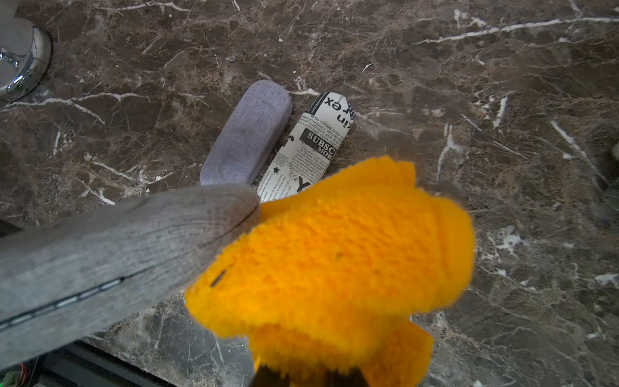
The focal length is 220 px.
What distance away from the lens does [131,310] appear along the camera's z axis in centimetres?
7.3

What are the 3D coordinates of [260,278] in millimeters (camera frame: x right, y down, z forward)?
(-13, 22, 61)

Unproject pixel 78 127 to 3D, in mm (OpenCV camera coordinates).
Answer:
(-383, -101, 360)

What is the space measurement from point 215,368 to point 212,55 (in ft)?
1.361

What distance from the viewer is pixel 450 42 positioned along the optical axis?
0.289 metres

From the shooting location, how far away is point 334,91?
0.993 feet

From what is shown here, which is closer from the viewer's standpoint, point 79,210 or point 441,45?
point 441,45

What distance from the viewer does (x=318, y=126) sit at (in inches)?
10.15

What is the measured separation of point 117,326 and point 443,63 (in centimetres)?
55.2

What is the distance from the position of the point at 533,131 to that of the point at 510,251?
13.7 centimetres

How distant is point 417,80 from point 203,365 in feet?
1.441

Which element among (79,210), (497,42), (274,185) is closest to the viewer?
(274,185)

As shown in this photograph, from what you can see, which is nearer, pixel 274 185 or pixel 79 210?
pixel 274 185

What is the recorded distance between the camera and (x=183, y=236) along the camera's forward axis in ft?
0.240

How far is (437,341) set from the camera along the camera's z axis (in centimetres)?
23.9

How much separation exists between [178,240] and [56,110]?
1.689 feet

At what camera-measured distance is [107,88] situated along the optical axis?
1.195ft

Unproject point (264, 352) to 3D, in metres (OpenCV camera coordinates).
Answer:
(-0.012, 0.042, 0.060)

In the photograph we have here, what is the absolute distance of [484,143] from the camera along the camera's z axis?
0.862 feet

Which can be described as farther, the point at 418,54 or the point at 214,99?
the point at 214,99

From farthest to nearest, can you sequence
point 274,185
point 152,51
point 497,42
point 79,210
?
point 152,51, point 79,210, point 497,42, point 274,185

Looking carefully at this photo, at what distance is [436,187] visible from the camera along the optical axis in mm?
263

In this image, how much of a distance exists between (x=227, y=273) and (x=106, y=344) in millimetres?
382
